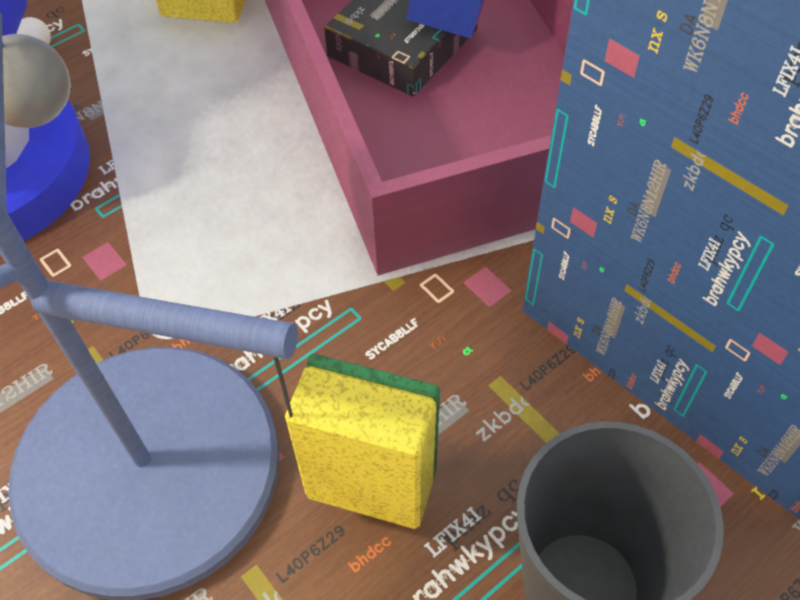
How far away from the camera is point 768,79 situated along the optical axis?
0.32 metres

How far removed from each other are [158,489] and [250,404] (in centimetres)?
6.6

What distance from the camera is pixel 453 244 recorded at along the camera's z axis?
57.2 centimetres

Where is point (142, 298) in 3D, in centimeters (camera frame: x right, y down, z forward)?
(-9.7, -0.1, 34.8)

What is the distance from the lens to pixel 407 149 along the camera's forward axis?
2.052ft

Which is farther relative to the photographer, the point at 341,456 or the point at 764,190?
the point at 341,456

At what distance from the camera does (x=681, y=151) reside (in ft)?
1.23

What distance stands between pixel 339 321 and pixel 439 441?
0.10 m

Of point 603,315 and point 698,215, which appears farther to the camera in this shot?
point 603,315

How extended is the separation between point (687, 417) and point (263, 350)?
0.871 feet

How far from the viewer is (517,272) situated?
1.874 feet

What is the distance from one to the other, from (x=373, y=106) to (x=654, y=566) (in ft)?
1.20

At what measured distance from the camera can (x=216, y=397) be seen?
20.13 inches

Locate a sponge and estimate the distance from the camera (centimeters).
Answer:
(365, 439), 38.3 centimeters

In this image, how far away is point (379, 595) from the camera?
46.3cm

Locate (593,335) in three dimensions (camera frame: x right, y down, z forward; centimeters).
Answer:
(10.8, 2.0, 51.3)

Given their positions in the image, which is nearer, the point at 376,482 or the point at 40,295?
the point at 40,295

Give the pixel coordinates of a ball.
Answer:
(32, 81)

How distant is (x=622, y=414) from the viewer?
20.31 inches
